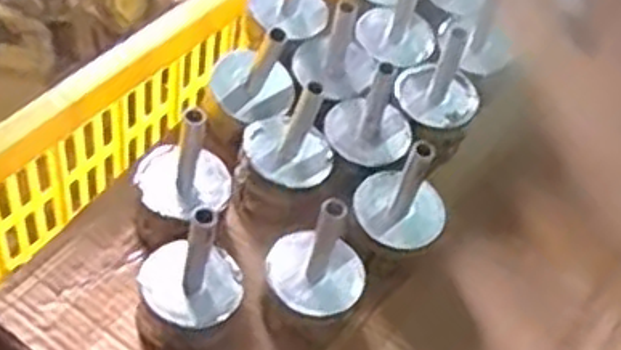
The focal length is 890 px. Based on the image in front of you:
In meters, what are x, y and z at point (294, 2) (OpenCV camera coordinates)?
(-0.012, -0.132, 0.680)

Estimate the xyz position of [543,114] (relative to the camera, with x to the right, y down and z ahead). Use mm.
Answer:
(191, -49, 735)

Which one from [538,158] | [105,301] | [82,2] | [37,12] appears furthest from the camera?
[82,2]

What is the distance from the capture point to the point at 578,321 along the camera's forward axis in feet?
2.005

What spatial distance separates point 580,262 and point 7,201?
0.426 meters

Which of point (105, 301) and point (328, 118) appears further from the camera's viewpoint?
point (328, 118)

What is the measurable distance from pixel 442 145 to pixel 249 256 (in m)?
0.170

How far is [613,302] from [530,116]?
0.178 metres

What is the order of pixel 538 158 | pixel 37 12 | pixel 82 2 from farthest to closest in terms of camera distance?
pixel 82 2
pixel 37 12
pixel 538 158

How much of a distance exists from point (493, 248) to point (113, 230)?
0.269 metres

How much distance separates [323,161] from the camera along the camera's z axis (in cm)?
61.6

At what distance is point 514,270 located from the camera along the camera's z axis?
2.092ft

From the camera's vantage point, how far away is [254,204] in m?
0.622

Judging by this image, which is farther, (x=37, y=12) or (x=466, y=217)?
(x=37, y=12)

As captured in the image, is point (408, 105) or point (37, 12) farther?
point (37, 12)

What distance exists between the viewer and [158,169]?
56.4cm

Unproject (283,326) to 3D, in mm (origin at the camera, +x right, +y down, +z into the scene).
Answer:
(-17, 97, 573)

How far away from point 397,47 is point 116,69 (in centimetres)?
21.6

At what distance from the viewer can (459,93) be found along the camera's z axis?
0.663 m

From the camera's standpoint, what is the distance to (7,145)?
0.575m

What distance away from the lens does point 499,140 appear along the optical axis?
71.5cm

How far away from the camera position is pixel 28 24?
0.921 meters

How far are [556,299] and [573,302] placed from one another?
0.039 feet
